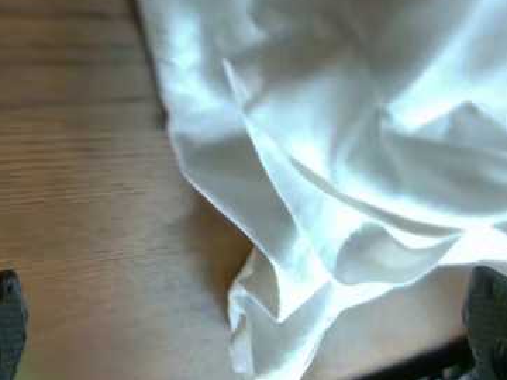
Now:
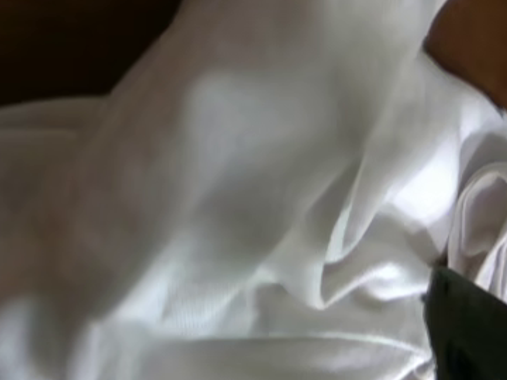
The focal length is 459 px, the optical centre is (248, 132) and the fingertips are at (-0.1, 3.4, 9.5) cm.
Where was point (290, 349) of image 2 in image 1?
[472, 159]
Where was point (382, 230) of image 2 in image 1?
out of view
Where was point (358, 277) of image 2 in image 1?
out of view
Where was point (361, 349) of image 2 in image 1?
out of view
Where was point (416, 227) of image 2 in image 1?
out of view
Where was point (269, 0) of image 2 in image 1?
out of view
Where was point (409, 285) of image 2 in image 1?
out of view
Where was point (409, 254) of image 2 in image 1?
out of view
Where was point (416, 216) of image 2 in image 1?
out of view
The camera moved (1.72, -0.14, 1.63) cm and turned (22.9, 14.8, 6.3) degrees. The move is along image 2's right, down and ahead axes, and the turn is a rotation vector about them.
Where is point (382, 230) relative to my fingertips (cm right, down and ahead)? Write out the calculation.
In image 1: out of view, so can't triangulate
Estimated depth ≈ 14.3 cm
Right of the camera = (x - centre x) · depth / focal length = (382 - 248) · 14.3 / 459 = 4.2 cm
Down from the camera = (y - centre y) · depth / focal length = (230 - 132) · 14.3 / 459 = 3.1 cm
Offset = (right, down, depth) - fingertips = (4.2, 3.1, 14.3) - (-0.1, 3.4, 9.5) = (4.3, -0.3, 4.8) cm
Is that point where the fingertips would close? no
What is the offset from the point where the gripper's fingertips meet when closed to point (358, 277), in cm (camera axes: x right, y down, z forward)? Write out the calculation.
In image 1: out of view, so can't triangulate
Estimated depth ≈ 12.3 cm
Right of the camera = (x - centre x) · depth / focal length = (358 - 248) · 12.3 / 459 = 2.9 cm
Down from the camera = (y - centre y) · depth / focal length = (277 - 132) · 12.3 / 459 = 3.9 cm
Offset = (right, down, depth) - fingertips = (2.9, 3.9, 12.3) - (-0.1, 3.4, 9.5) = (3.0, 0.5, 2.8) cm
Is that point where the fingertips would close? no
